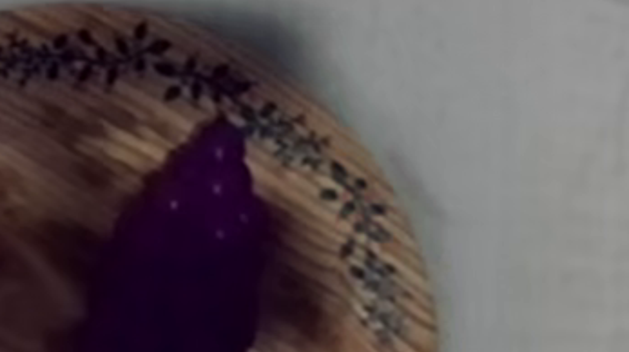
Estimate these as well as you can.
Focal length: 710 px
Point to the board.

[95, 57]

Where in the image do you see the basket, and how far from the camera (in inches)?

I can't see the basket here.

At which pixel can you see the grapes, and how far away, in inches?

[183, 285], 9.2 in

